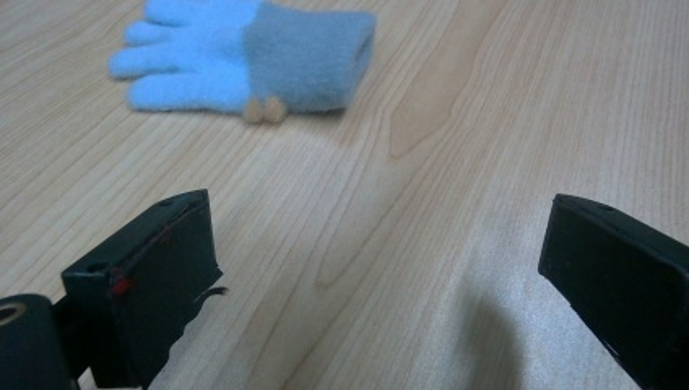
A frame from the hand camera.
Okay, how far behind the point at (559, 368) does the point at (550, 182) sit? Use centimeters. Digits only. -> 3.3
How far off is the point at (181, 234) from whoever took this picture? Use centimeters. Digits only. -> 7.8
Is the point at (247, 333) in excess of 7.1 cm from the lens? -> yep
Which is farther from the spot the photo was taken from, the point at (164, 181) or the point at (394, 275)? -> point at (164, 181)
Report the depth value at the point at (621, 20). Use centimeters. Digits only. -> 18.5
